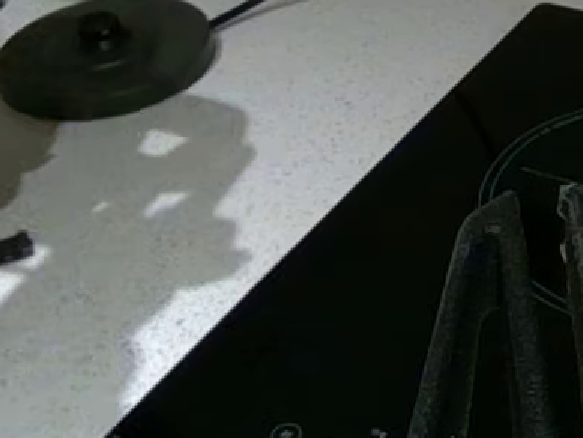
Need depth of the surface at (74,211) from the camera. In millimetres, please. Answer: The surface at (74,211) appears at a camera distance of 581 mm.
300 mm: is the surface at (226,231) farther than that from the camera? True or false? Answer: true
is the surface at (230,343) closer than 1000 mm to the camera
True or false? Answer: true
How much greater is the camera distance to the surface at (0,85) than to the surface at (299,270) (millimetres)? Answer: The depth of the surface at (0,85) exceeds that of the surface at (299,270) by 176 mm.
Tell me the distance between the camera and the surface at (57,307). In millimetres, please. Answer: The estimated depth of the surface at (57,307) from the camera is 519 mm.
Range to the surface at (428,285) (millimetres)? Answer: Measured from the camera, the surface at (428,285) is 475 mm away.
